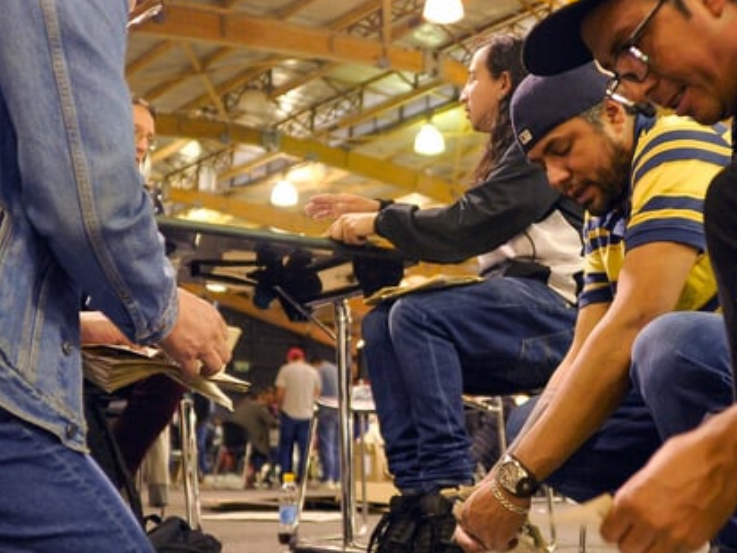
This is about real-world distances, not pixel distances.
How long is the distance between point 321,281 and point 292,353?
8372 millimetres

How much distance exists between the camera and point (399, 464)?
256 cm

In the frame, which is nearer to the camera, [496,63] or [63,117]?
[63,117]

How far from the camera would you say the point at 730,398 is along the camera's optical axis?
1753mm

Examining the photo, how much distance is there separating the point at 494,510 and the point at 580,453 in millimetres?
691

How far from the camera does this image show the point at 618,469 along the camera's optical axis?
7.39 ft

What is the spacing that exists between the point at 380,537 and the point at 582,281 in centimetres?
79

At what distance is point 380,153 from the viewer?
1437 centimetres

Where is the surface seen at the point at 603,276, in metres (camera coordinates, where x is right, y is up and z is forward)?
(0.48, 0.00, 2.16)

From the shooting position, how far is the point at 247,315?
70.9ft

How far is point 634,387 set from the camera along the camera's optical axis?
2110 mm

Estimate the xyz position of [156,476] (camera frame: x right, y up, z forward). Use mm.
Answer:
(-899, -859, 4716)

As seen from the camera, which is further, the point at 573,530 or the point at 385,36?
the point at 385,36

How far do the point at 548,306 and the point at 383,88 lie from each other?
34.2ft

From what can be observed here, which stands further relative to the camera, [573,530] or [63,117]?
[573,530]

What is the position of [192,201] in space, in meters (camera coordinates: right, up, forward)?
(-2.48, 1.07, 15.75)

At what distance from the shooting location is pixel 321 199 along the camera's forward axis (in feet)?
9.62

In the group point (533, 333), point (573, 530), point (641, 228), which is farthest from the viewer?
point (573, 530)

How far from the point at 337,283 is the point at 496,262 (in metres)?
0.48

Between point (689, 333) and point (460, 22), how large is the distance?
31.1 feet

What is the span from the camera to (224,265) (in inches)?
115

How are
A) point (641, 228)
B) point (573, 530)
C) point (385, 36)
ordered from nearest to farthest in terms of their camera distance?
point (641, 228) → point (573, 530) → point (385, 36)

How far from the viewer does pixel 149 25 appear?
9.33 metres
